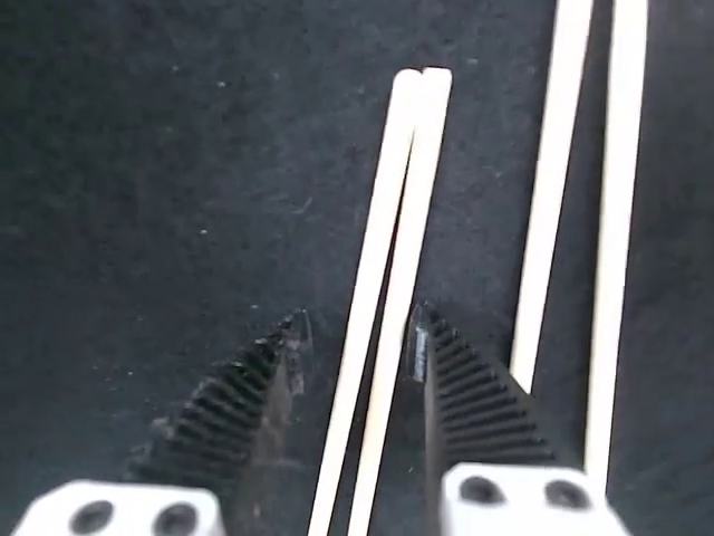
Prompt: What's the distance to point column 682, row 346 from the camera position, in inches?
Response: 4.9 inches

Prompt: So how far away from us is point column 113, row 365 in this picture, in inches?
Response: 5.1 inches

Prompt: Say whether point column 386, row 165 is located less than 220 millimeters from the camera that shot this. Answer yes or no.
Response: Yes

